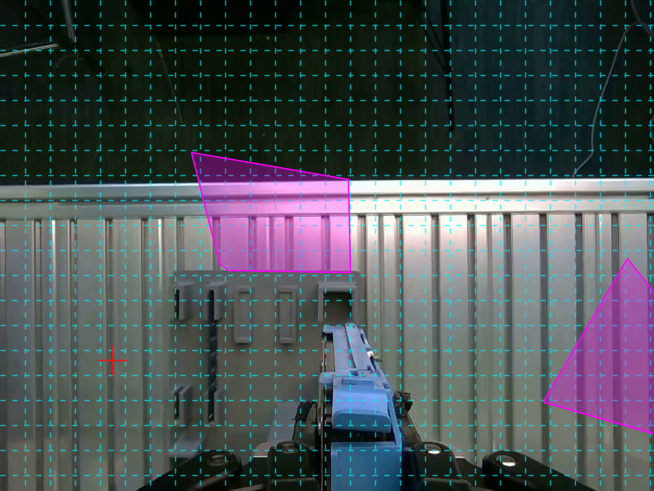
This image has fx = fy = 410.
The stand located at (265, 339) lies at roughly 427 mm from the camera.
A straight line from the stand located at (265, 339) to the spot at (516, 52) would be 1291 mm long.
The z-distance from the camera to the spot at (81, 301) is 438 mm.
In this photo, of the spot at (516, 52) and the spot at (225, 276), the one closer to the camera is the spot at (225, 276).
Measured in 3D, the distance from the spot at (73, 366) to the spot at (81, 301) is 73 mm.
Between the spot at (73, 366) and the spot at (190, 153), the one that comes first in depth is the spot at (73, 366).
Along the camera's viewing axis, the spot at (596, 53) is 1274 mm out.
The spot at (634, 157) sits 1266 mm from the camera.
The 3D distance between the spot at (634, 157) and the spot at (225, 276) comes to 1403 mm.
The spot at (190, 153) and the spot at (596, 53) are 1327 mm apart.
